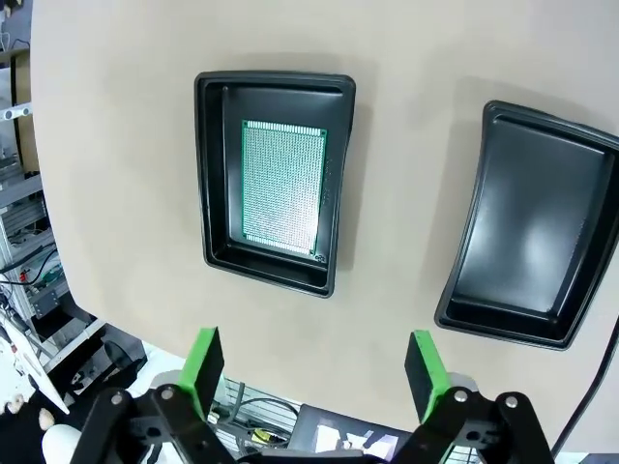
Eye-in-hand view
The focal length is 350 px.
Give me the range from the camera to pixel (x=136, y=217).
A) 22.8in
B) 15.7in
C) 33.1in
B) 15.7in

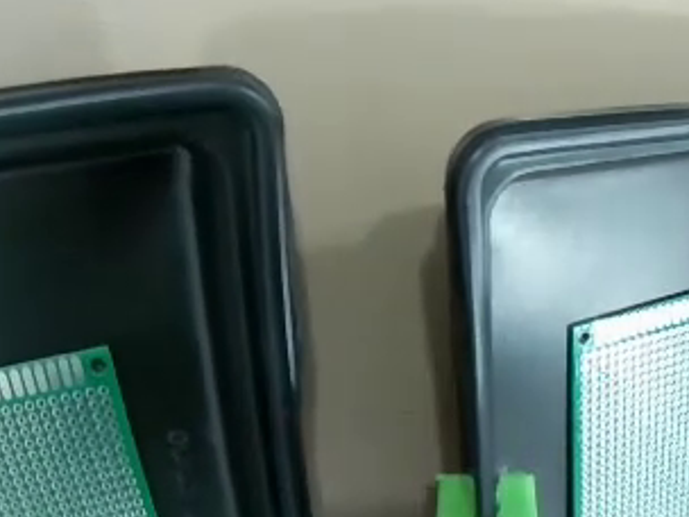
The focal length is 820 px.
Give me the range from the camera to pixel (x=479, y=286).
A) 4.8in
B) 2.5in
A) 4.8in

